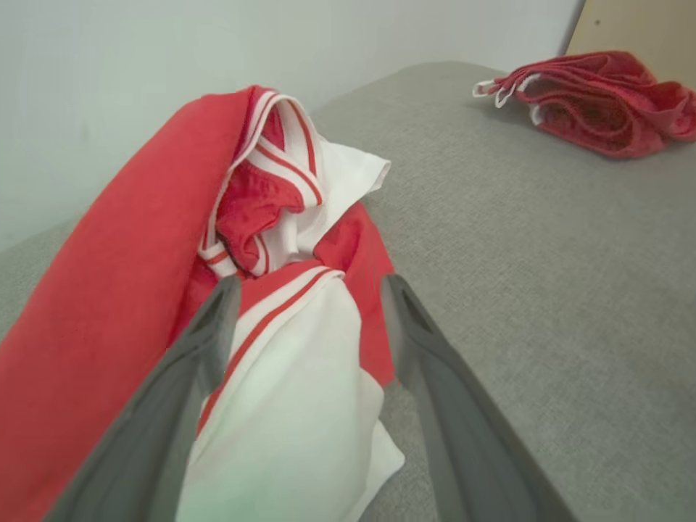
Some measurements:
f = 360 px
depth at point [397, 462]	14.1 cm
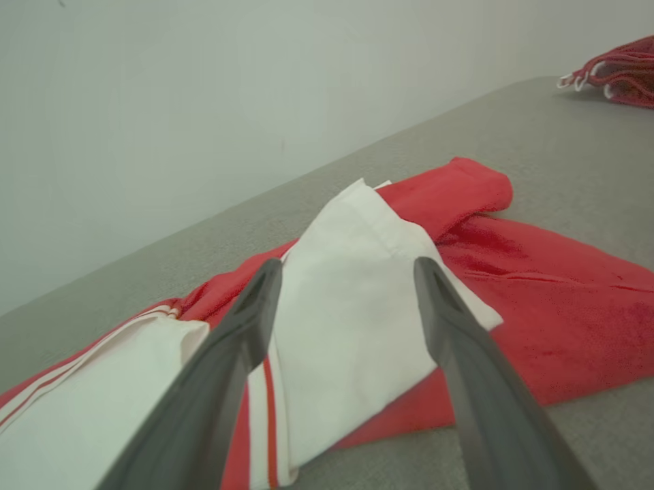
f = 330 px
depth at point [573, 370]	14.5 cm
